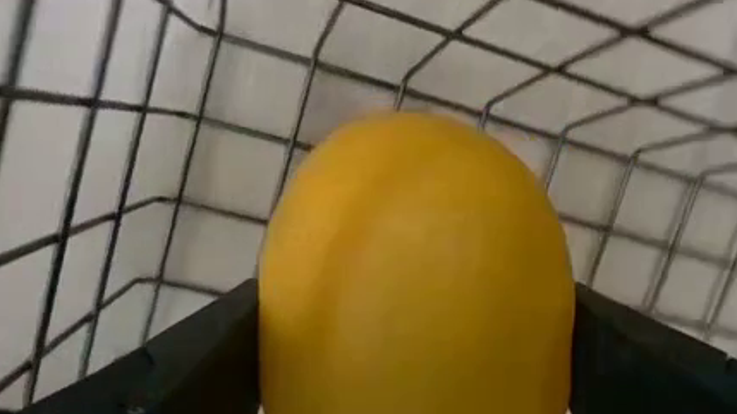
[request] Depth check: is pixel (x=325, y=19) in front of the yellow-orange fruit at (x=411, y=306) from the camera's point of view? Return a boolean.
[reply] False
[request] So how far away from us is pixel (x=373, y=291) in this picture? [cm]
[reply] 8.3 centimetres
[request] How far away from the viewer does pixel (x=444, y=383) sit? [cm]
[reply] 8.3 centimetres
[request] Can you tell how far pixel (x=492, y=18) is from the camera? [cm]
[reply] 18.3 centimetres
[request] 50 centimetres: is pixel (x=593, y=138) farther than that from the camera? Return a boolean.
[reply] False
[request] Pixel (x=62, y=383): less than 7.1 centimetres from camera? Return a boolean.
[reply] False
